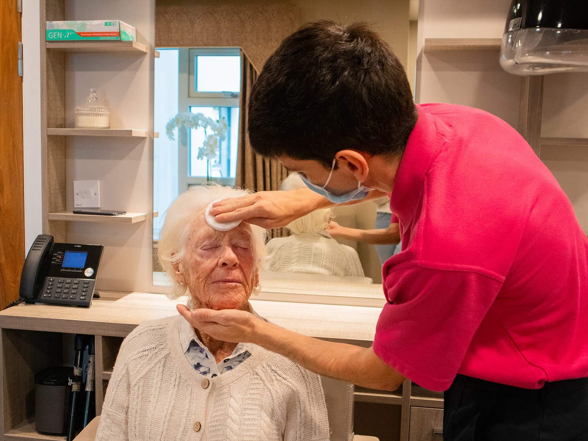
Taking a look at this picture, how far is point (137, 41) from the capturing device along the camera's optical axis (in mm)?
2666

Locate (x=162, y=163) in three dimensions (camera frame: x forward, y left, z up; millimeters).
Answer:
(2716, 593, 257)

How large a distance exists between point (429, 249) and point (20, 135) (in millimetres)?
2244

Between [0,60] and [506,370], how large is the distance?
2421mm

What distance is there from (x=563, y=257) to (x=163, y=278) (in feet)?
6.57

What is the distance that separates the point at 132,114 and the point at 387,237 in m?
1.26

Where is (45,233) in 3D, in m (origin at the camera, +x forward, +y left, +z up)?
(2.60, 1.09, -0.06)

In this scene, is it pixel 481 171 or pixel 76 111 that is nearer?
pixel 481 171

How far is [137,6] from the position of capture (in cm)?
268

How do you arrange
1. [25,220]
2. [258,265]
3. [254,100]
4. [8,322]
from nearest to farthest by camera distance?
1. [254,100]
2. [258,265]
3. [8,322]
4. [25,220]

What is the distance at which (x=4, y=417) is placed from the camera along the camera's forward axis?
7.65 feet

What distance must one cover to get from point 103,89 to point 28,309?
1028 millimetres

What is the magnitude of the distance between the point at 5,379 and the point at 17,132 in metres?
1.07

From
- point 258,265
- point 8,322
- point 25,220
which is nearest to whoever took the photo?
point 258,265

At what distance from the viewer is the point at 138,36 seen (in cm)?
268

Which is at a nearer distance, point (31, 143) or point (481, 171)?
point (481, 171)

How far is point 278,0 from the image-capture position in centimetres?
256

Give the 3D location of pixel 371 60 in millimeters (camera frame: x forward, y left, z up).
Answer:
(1011, -127, 263)

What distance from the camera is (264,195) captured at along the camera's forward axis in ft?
5.27

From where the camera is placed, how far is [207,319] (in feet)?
4.40

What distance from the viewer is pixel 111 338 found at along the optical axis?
7.62 ft

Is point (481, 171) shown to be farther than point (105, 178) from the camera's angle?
No

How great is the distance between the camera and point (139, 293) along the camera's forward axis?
2.79 metres
